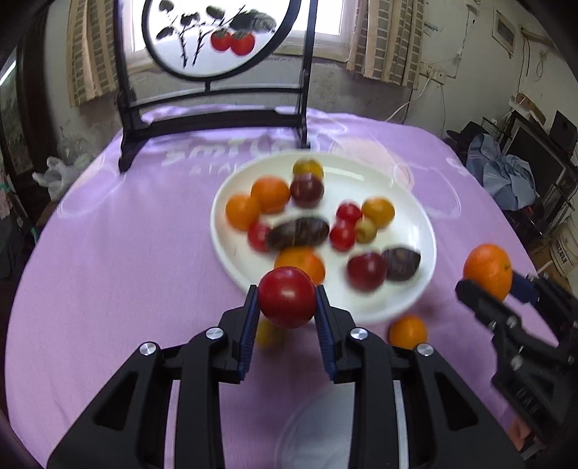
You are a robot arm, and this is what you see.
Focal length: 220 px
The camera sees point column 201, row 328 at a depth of 6.8 inches.
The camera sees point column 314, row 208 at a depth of 10.8 inches.
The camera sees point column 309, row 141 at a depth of 15.4 inches.
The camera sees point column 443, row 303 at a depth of 7.9 inches.
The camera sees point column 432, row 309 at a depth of 7.8 inches.
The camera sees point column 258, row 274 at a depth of 8.0 inches.
